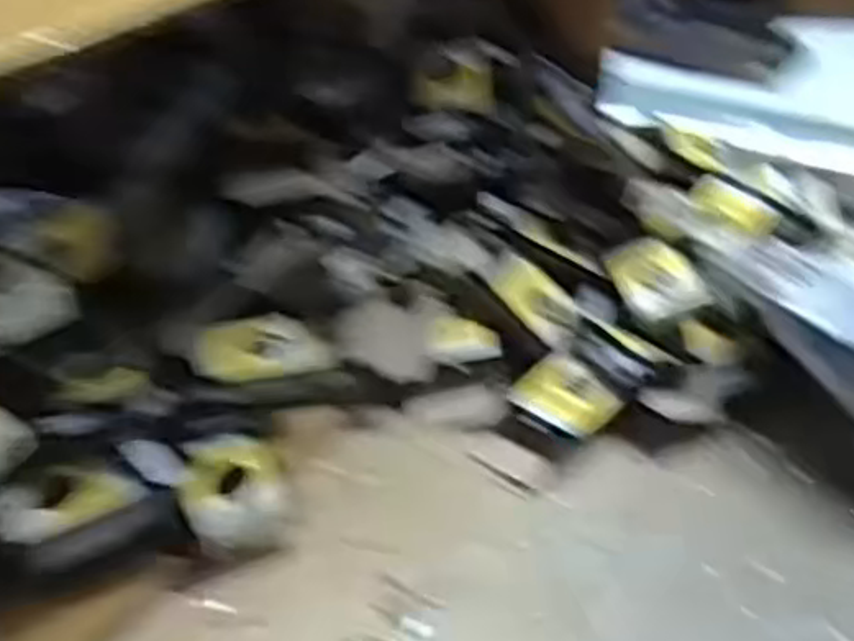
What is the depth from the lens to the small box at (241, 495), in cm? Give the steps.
Edge pixels: (233, 434), (233, 555)
Real span across the view ≈ 6.5 cm
Apparent span = 555 − 434 = 121 px
Focal length ≈ 1070 px
Distance = focal length × real span ÷ apparent span = 1070 × 6.5 ÷ 121 = 57.5 cm
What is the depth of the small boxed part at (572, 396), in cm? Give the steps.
Edge pixels: (530, 368), (598, 431)
Real span across the view ≈ 5.7 cm
Apparent span = √((598 − 530)² + (431 − 368)²) = 93 px
Distance = focal length × real span ÷ apparent span = 1070 × 5.7 ÷ 93 = 65.6 cm
